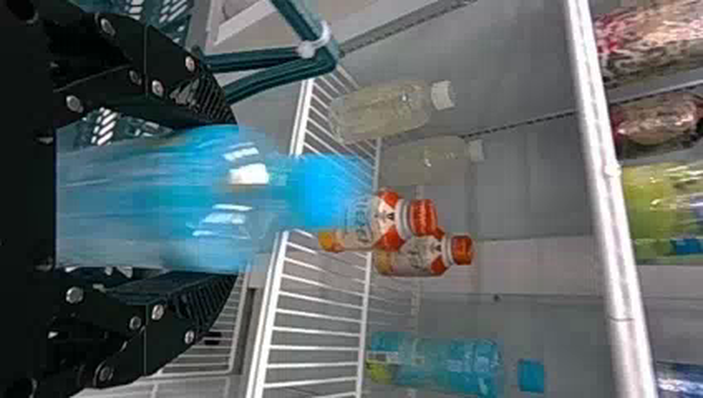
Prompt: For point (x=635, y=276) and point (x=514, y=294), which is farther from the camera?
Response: point (x=514, y=294)

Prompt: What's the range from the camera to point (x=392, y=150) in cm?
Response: 54.8

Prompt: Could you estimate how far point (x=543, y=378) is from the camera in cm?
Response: 36.4

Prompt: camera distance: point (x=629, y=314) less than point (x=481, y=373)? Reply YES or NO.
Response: YES

